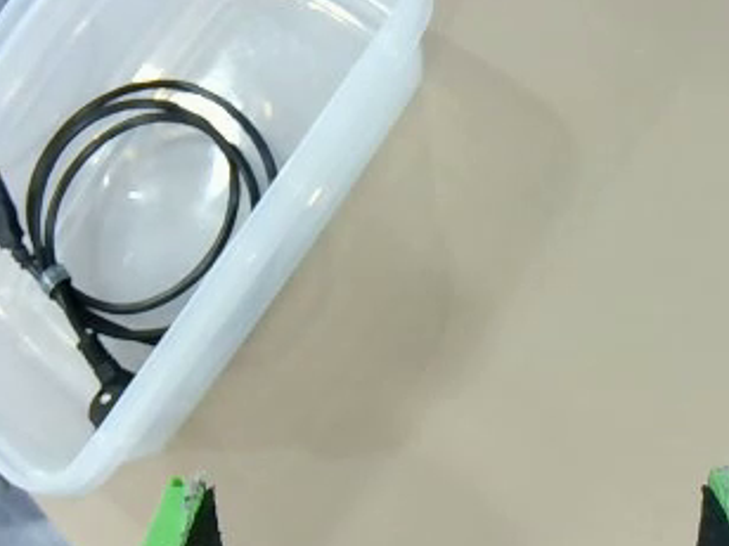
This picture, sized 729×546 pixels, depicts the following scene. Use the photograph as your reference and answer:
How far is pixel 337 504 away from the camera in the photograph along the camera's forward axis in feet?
1.550

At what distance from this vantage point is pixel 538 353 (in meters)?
0.460

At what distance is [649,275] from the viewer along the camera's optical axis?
45.2 centimetres

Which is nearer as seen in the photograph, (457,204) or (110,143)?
(457,204)

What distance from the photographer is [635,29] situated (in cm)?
47.9

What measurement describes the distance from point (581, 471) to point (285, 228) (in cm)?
20.3

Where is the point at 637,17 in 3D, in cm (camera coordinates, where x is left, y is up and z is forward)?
(-16.1, 15.4, 47.9)

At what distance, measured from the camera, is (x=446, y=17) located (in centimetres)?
50.8

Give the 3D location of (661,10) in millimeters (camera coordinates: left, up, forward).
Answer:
(-175, 159, 477)

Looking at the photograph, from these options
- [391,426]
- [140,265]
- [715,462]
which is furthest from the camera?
[140,265]

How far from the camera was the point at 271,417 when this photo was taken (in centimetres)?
49.0

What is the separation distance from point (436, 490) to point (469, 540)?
0.033 metres

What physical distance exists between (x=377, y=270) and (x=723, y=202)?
20.0cm

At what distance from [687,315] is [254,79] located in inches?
11.65

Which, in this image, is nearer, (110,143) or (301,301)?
(301,301)

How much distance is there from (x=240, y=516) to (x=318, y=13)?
1.016 ft

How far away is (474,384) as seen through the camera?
466mm

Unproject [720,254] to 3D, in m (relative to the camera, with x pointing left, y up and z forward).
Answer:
(-0.195, 0.011, 0.445)

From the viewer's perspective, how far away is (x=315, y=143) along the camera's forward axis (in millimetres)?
393

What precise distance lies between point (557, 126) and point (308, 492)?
25.4cm

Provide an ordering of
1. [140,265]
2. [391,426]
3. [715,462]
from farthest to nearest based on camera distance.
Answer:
[140,265]
[391,426]
[715,462]

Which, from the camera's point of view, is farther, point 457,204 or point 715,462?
point 457,204

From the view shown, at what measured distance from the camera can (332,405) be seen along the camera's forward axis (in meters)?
0.483
